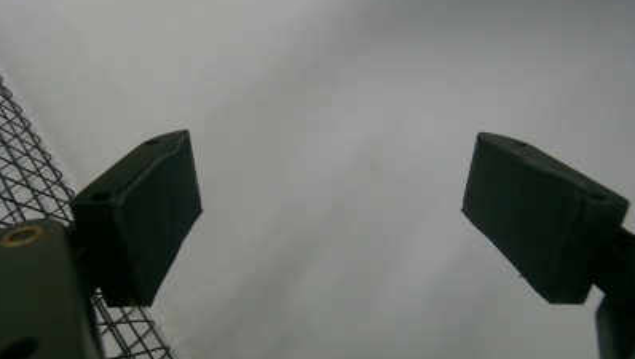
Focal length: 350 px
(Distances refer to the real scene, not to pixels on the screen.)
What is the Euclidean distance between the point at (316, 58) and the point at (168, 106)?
Roughly 3.4 in
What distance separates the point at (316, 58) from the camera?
Roughly 7.8 in
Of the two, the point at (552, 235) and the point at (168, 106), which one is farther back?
The point at (168, 106)
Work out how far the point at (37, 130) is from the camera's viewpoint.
Roughly 7.3 in
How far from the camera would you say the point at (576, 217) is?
Roughly 2.5 in
